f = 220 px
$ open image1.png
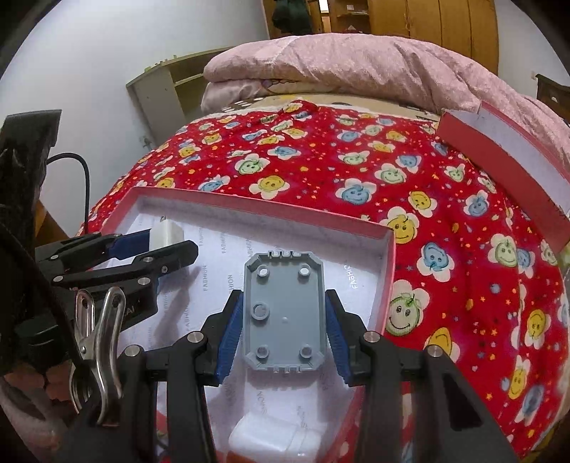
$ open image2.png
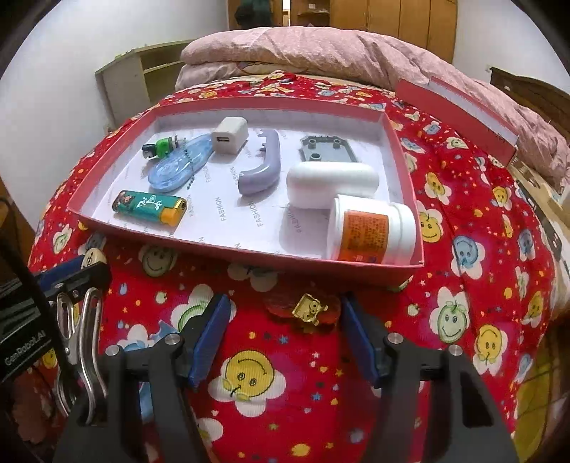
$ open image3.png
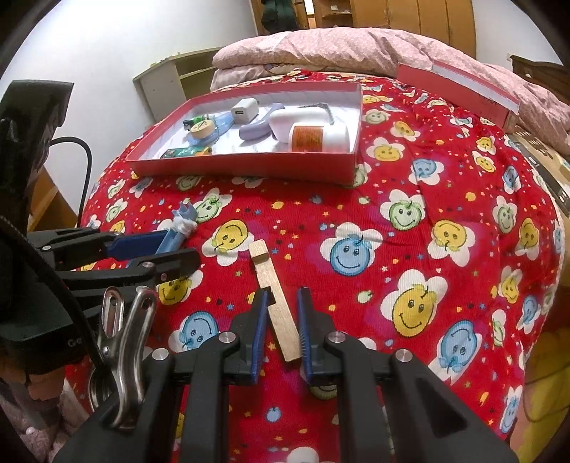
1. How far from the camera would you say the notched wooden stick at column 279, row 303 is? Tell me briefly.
The depth is 12.1 cm.
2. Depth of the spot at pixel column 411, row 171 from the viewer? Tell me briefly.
It's roughly 16.2 cm from the lens.
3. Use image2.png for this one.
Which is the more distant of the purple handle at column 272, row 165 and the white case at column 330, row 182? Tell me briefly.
The purple handle, by depth.
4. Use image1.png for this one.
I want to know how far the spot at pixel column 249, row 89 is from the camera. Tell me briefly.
The depth is 58.3 cm.
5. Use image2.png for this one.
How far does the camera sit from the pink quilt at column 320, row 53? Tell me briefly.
I'd estimate 51.0 cm.
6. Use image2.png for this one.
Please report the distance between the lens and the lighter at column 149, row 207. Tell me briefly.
Roughly 14.5 cm.
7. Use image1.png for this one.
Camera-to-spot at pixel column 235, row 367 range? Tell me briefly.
Close to 12.7 cm.
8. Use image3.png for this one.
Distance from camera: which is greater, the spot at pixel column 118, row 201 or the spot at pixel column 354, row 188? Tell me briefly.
It would be the spot at pixel column 118, row 201.
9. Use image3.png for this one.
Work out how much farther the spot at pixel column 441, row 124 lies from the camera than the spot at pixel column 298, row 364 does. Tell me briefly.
Roughly 6.4 cm.
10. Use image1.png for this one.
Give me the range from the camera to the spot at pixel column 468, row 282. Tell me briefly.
12.1 cm, roughly.
